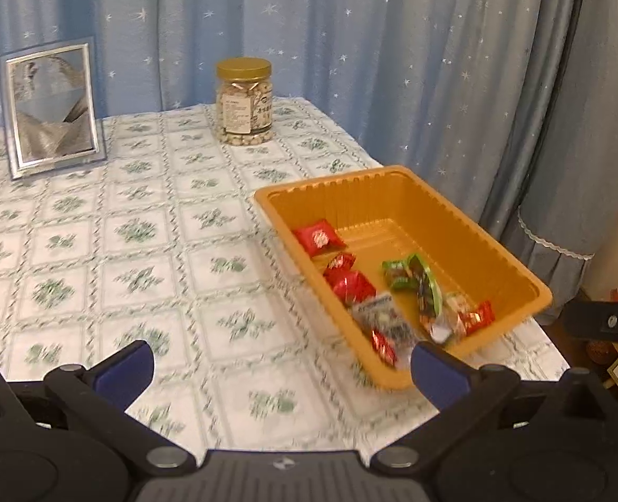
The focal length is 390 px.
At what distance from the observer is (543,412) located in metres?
0.069

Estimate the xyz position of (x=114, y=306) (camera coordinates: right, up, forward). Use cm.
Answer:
(-19.7, -5.7, 36.5)

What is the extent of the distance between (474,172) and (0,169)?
1404 mm

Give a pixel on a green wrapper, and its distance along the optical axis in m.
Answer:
[409, 282], 0.414 m

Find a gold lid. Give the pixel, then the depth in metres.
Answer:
[244,69], 0.595 metres

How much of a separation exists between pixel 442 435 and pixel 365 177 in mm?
441

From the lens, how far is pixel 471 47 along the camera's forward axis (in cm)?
107.3

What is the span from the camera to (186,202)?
0.511 metres

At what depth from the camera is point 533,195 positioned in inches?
48.62

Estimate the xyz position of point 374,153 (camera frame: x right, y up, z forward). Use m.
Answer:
(0.197, 0.289, 1.144)

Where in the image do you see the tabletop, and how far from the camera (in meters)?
(81,285), 0.380 meters

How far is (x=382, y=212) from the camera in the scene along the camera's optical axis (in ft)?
1.691

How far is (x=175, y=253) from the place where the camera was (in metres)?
0.436

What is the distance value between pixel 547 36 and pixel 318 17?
31.30 inches

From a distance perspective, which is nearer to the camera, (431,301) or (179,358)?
(179,358)

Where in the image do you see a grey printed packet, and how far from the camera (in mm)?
(379,312), 366 mm

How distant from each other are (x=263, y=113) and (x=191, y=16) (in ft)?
1.134

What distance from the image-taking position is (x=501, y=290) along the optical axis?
0.383 meters

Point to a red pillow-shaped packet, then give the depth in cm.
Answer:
[318,238], 44.3 cm

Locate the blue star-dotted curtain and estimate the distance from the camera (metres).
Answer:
(346, 20), 0.892 metres

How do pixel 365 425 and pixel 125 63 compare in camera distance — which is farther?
pixel 125 63

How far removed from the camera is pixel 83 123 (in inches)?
21.11

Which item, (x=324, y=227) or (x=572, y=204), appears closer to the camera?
(x=324, y=227)
